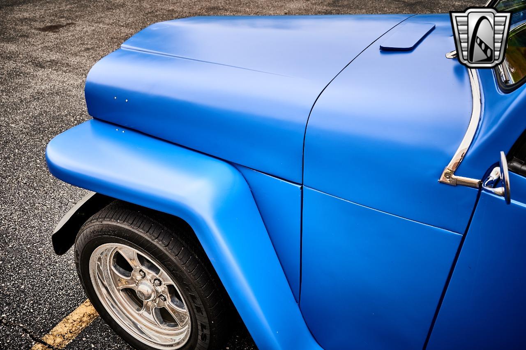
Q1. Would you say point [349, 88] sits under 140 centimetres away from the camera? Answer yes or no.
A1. no

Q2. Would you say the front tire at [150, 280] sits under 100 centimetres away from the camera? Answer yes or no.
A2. no

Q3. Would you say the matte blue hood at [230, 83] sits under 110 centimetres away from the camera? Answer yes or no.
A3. no

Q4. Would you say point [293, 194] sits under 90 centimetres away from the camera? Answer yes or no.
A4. no

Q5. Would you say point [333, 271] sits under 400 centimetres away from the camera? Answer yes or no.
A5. yes

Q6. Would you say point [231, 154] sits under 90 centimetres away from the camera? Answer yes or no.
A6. no

